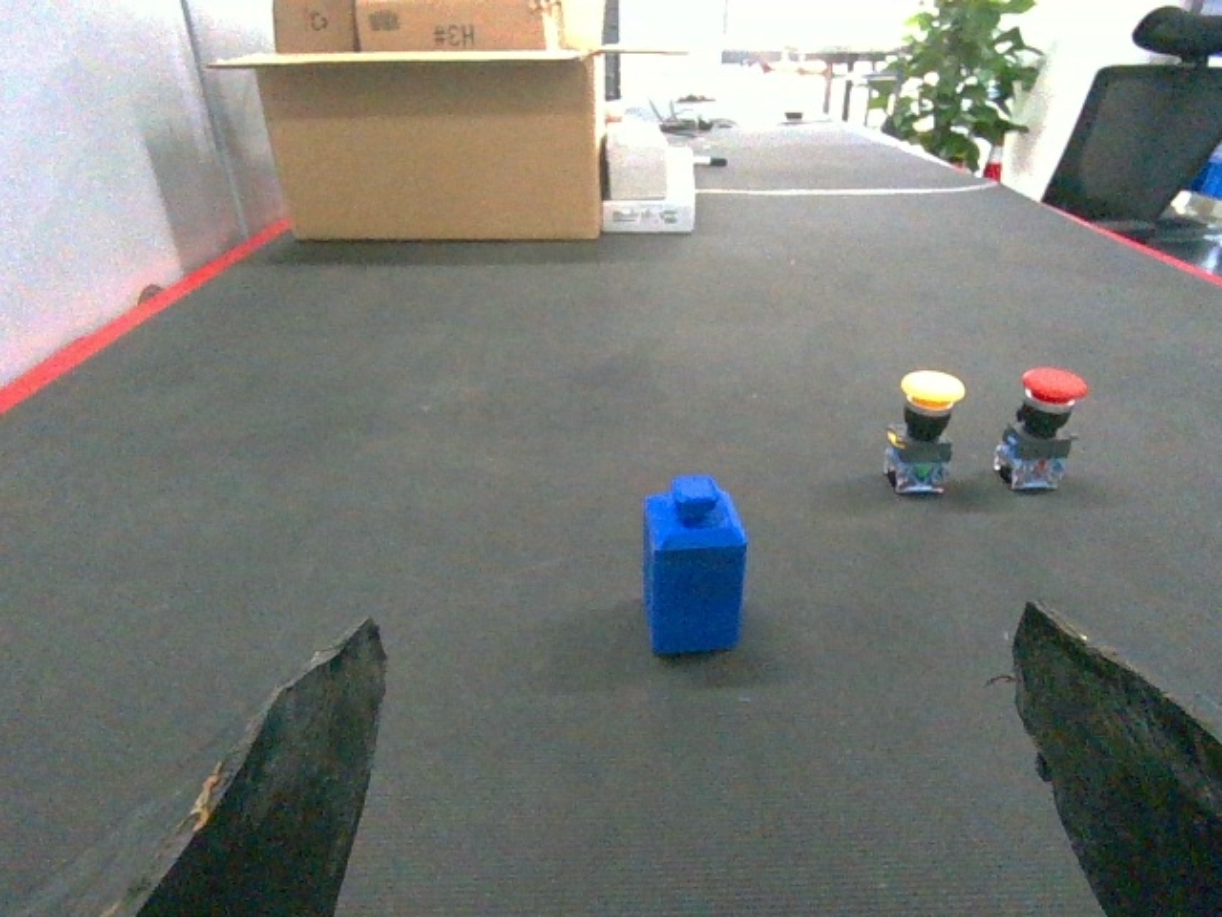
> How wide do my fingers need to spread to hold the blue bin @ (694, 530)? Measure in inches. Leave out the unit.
1.9
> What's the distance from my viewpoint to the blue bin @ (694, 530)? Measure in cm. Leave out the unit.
37.4
